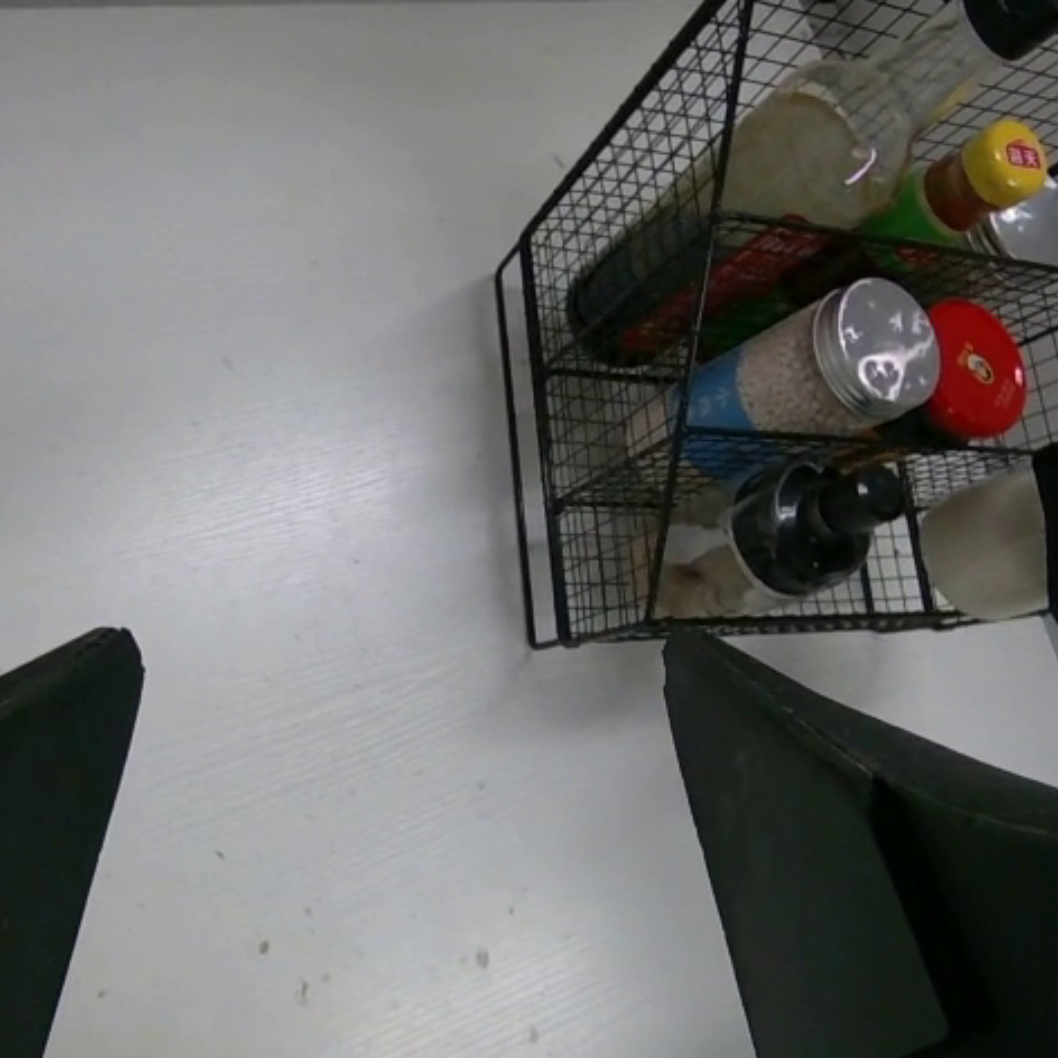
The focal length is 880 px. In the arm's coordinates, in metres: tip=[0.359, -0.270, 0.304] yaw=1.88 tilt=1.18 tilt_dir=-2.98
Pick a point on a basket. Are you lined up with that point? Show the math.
Basket: pixel (590, 492)
Going straight down, the gripper lands at: (217, 739)
Offset right in the image ≈ 0.190 m
Offset up in the image ≈ 0.134 m
Image right, in the arm's axes = (cos(yaw), sin(yaw)) = (cos(1.88), sin(1.88)) = (-0.304, 0.953)
Image up, in the arm's axes = (-sin(yaw), cos(yaw)) = (-0.953, -0.304)
Move = offset right × image right + offset up × image up = 0.190 × (-0.304, 0.953) + 0.134 × (-0.953, -0.304) = (-0.185, 0.140) m
New position = tip + move = (0.359, -0.270) + (-0.185, 0.140) = (0.174, -0.130) m
Length of the move = √((-0.185)² + 0.140²) = 0.232 m
Lined up (within 0.02 m)? 0.232 ≥ 0.02, so no
